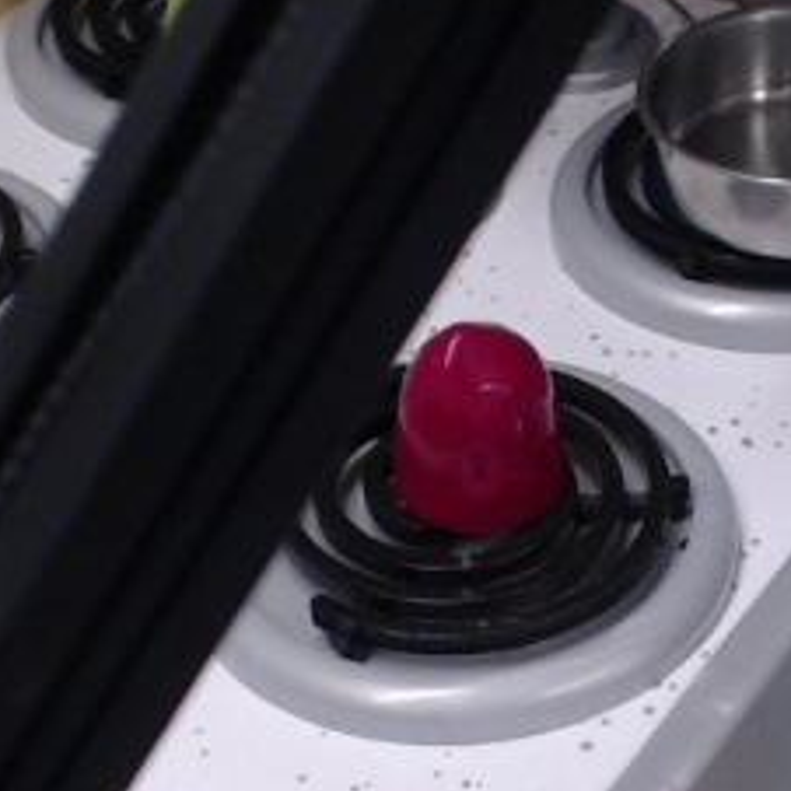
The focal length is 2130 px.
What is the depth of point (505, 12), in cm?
15.6
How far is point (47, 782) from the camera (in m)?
0.172
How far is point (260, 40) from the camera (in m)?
0.154
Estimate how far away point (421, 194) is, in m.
0.161
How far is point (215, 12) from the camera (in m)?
0.158
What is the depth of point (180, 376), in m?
0.158
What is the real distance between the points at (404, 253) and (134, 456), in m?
0.026
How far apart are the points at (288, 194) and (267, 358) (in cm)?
1.3
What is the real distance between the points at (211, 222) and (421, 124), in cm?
1.7
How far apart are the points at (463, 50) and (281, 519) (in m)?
0.040
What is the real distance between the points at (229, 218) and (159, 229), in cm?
0.8
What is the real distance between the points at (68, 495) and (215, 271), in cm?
2.0
